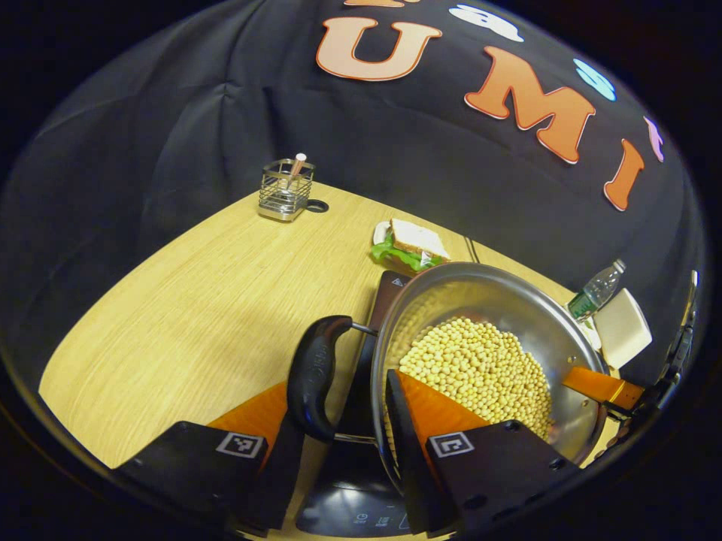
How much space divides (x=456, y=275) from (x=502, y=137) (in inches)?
20.87

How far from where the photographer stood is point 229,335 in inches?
9.18

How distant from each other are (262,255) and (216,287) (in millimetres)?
98

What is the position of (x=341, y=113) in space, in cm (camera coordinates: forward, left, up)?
(50.8, 4.2, 47.5)

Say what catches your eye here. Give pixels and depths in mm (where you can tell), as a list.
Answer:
- wire holder (286, 189)
- sandwich plate (408, 245): 426 mm

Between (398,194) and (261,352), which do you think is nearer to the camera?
(261,352)

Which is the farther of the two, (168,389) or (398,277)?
(398,277)

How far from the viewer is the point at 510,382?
18.8 cm

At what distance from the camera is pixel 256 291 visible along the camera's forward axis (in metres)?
0.29

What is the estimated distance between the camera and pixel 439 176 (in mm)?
581

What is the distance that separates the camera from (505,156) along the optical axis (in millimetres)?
478

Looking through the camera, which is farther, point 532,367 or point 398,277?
point 398,277

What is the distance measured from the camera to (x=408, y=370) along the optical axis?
0.18 meters

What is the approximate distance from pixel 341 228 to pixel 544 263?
68.8cm

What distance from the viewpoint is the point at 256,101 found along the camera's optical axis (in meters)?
0.48

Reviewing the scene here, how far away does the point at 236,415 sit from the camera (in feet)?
0.27

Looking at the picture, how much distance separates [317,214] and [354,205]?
0.13 m

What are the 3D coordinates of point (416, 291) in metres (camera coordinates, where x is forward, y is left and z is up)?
(0.192, -0.045, -0.019)
